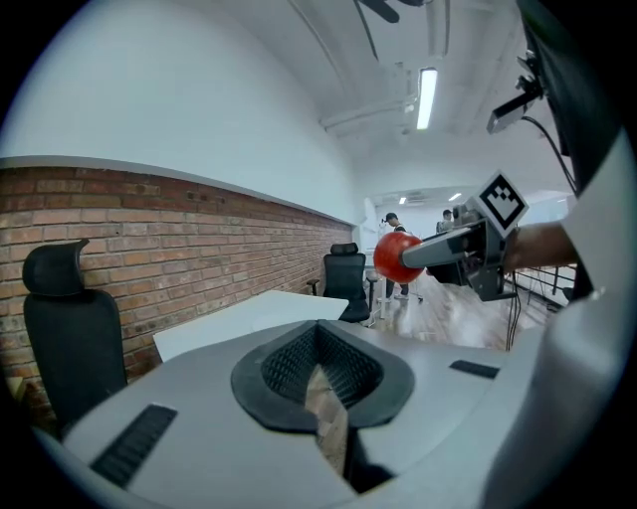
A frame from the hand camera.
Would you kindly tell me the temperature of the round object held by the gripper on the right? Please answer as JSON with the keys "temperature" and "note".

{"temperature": null, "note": "The temperature can't be told from the photo."}

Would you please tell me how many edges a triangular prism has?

A triangular prism has nine edges.

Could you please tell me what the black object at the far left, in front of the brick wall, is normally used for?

Sitting on

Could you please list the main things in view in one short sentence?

I can see a brick wall, black office chairs, a white table, a gripper holding a red round object, a black-and-white marker, ceiling lights and people in the background.

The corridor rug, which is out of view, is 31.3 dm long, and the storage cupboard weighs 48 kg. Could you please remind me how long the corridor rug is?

31.3 dm

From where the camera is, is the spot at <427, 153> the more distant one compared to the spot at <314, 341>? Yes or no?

Yes.

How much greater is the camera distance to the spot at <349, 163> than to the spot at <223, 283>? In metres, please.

2.05

